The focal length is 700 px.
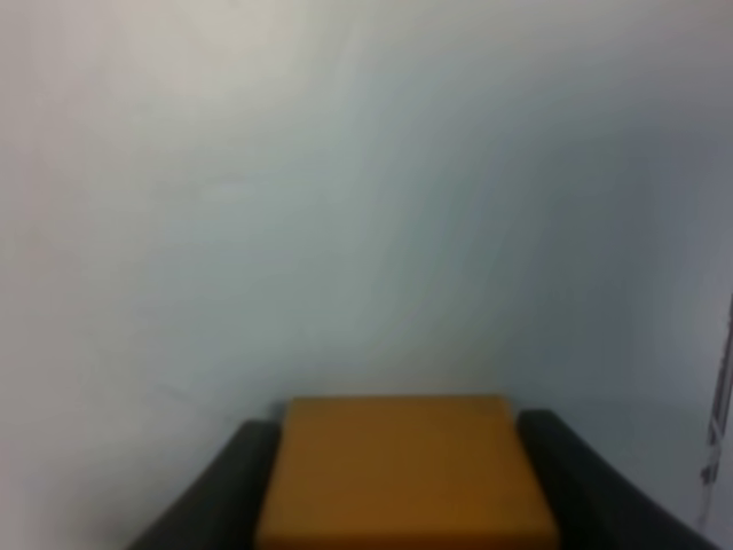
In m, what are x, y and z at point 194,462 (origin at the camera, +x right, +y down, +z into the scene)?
(-0.034, 0.036, 0.135)

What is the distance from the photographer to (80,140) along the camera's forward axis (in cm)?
12.0

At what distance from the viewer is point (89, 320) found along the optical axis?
0.128 metres

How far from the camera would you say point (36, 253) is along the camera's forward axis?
0.125 metres

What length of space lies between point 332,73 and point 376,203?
23 mm

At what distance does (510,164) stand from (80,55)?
7.5 centimetres

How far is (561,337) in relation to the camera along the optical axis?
132mm

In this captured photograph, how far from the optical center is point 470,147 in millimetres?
122

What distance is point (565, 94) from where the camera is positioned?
119 millimetres

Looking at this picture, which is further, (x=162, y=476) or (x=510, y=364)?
(x=510, y=364)

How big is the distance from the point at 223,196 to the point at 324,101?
0.024m

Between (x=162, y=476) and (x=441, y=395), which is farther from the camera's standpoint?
(x=441, y=395)

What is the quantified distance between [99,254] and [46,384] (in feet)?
0.088

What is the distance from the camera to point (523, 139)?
0.399 feet

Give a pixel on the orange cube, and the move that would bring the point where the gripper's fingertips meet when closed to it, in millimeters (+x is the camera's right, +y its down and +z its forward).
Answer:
(408,470), offset (4, 2, -7)

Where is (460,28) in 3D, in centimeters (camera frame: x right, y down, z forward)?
(1.5, -4.1, 11.6)

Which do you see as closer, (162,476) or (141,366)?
(162,476)

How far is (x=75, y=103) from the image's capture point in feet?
0.388
